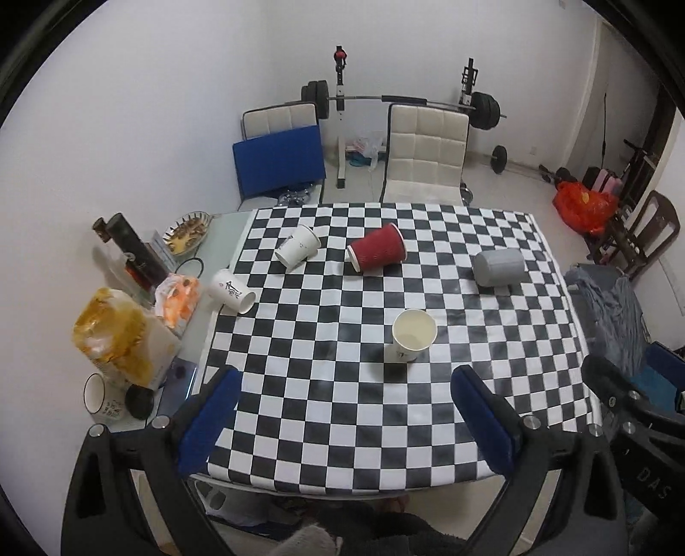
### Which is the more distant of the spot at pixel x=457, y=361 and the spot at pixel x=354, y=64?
the spot at pixel x=354, y=64

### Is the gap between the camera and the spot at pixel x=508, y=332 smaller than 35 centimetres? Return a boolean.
false

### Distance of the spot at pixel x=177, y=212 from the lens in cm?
75.3 centimetres

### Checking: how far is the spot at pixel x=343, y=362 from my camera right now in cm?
48.2 centimetres

